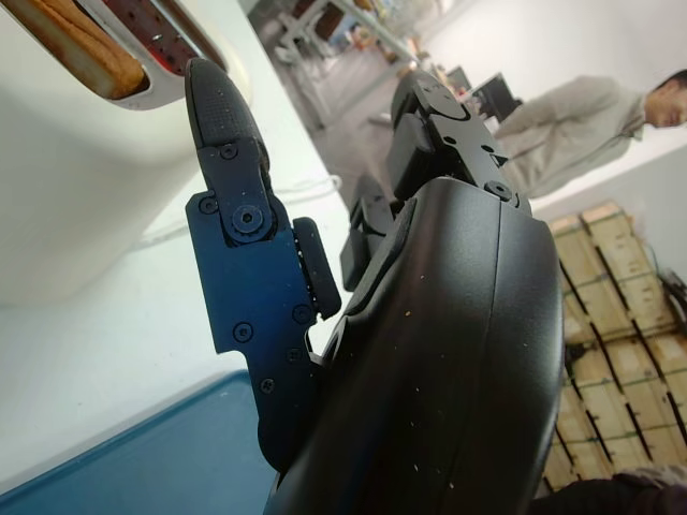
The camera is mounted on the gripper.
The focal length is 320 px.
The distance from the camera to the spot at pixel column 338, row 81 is 2.6 meters.
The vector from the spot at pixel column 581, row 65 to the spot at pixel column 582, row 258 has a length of 1.7 meters.
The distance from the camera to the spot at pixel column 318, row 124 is 2.3 meters.
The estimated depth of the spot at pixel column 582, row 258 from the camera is 2.7 meters.
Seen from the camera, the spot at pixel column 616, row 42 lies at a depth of 2.7 meters.
